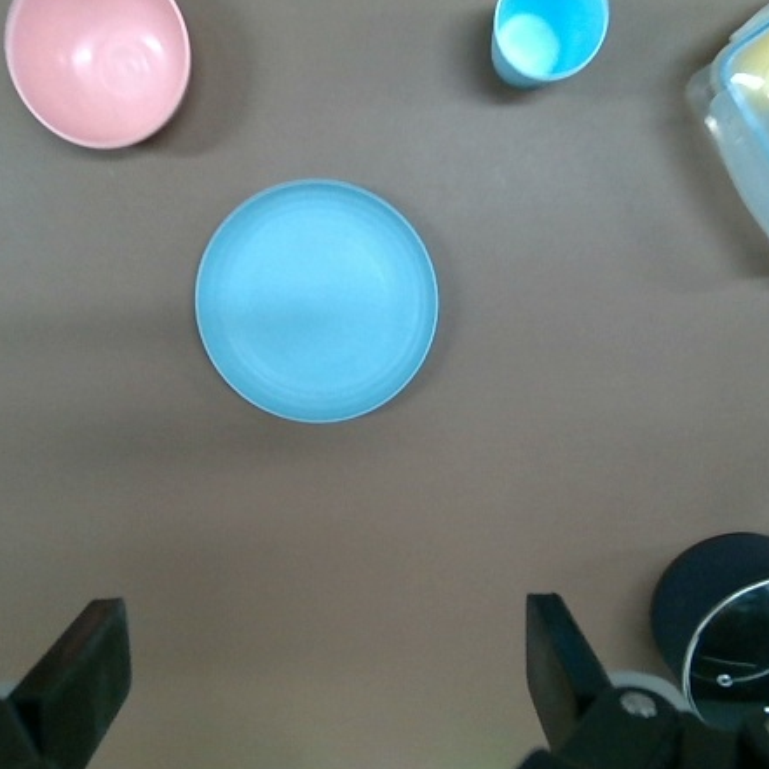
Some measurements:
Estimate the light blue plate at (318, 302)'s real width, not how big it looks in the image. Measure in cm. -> 20.5
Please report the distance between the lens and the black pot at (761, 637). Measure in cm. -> 57.7
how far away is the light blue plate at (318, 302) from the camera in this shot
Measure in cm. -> 57.2
